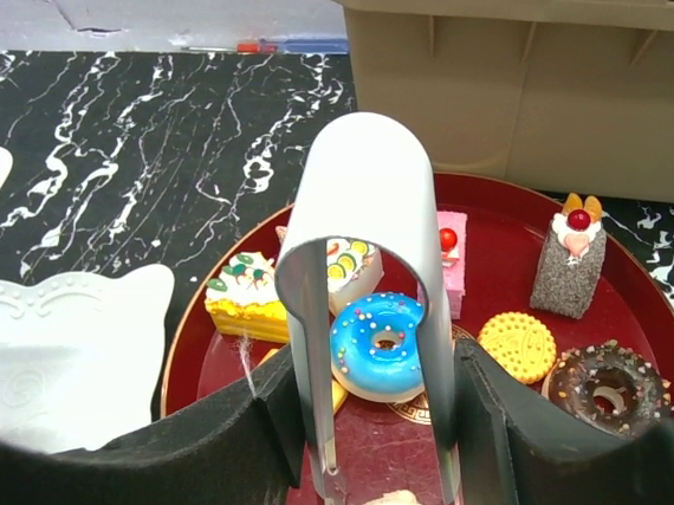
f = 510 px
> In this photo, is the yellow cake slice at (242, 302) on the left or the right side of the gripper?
left
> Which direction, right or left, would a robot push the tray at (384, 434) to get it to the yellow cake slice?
left
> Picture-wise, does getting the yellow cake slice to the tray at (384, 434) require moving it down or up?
down
